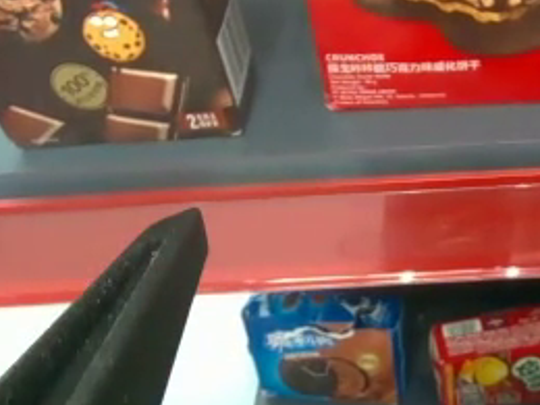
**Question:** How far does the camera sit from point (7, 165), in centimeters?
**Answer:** 25.2 centimeters

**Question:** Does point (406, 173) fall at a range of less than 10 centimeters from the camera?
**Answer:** no

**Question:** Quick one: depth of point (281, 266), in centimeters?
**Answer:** 22.8 centimeters

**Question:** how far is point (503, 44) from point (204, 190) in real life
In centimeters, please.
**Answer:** 10.5 centimeters

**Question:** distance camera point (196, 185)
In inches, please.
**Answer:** 9.4 inches

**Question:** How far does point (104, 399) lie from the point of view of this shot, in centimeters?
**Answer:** 9.1 centimeters

